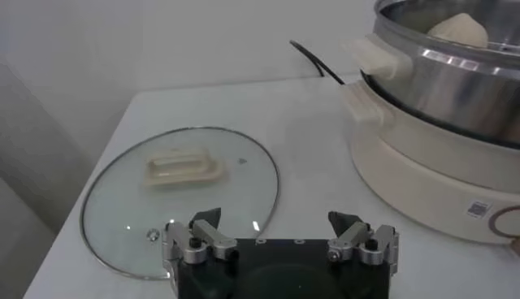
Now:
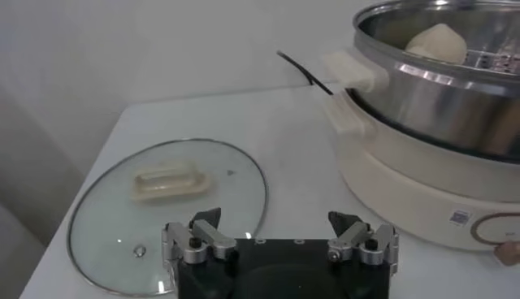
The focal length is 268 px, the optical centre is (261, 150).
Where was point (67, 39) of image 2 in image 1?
[80, 25]
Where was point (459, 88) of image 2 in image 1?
[485, 74]
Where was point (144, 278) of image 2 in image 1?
[155, 261]
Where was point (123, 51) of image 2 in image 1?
[135, 38]
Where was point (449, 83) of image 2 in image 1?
[475, 69]
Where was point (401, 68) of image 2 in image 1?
[424, 54]
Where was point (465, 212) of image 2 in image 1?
[484, 204]
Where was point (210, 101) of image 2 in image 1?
[221, 91]
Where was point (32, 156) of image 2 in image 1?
[43, 142]
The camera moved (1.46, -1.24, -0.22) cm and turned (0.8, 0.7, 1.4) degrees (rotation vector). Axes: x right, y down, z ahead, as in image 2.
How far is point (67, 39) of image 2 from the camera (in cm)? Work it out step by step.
In image 1: (80, 25)
Lens distortion: small
Corrected for the turn = (80, 25) rotated by (-0.8, -0.7, -1.4) degrees = (73, 33)
Parallax in x = 73 − 67 = 6 px, too small to triangulate
Depth ≈ 53.5 cm
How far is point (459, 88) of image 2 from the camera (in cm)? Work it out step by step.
In image 1: (485, 74)
Lens distortion: small
Corrected for the turn = (485, 74) rotated by (-0.8, -0.7, -1.4) degrees = (477, 73)
Parallax in x = 477 − 459 = 18 px
Pixels from centre = 477 − 261 = 216 px
Depth = (focal length × move right − pixels from centre × move ahead) / parallax = (268 × 1.46 − 216 × (-0.22)) / 18 = (391.28 − (-47.52)) / 18 = 438.8 / 18 = 24.4 cm
